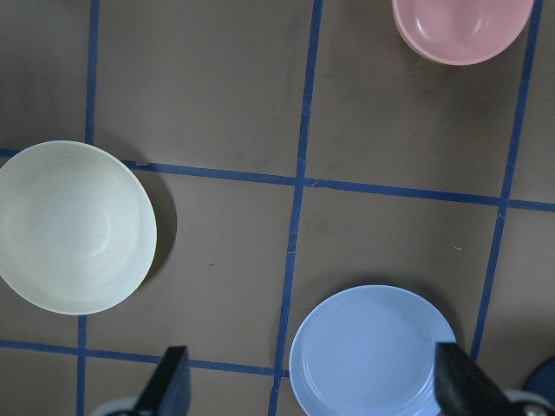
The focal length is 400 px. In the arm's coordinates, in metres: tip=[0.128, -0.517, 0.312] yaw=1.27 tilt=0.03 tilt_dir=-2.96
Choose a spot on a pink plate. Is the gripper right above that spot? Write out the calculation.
Pink plate: pixel (453, 32)
Spot straight below the gripper: (294, 234)
Offset right in the image ≈ 0.176 m
Offset up in the image ≈ 0.218 m
Image right, in the arm's axes = (cos(yaw), sin(yaw)) = (cos(1.27), sin(1.27)) = (0.296, 0.955)
Image up, in the arm's axes = (-sin(yaw), cos(yaw)) = (-0.955, 0.296)
Move = offset right × image right + offset up × image up = 0.176 × (0.296, 0.955) + 0.218 × (-0.955, 0.296) = (-0.156, 0.233) m
Goal = tip + move = (0.128, -0.517) + (-0.156, 0.233) = (-0.028, -0.284) m
Distance to move = √((-0.156)² + 0.233²) = 0.280 m
Lined up (within 0.02 m)? 0.280 ≥ 0.02, so no
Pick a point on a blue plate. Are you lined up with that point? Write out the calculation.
Blue plate: pixel (362, 350)
Spot straight below the gripper: (294, 234)
Offset right in the image ≈ 0.081 m
Offset up in the image ≈ -0.148 m
Image right, in the arm's axes = (cos(yaw), sin(yaw)) = (cos(1.27), sin(1.27)) = (0.296, 0.955)
Image up, in the arm's axes = (-sin(yaw), cos(yaw)) = (-0.955, 0.296)
Move = offset right × image right + offset up × image up = 0.081 × (0.296, 0.955) + (-0.148) × (-0.955, 0.296) = (0.165, 0.034) m
Goal = tip + move = (0.128, -0.517) + (0.165, 0.034) = (0.293, -0.483) m
Distance to move = √(0.165² + 0.034²) = 0.168 m
Lined up (within 0.02 m)? 0.168 ≥ 0.02, so no
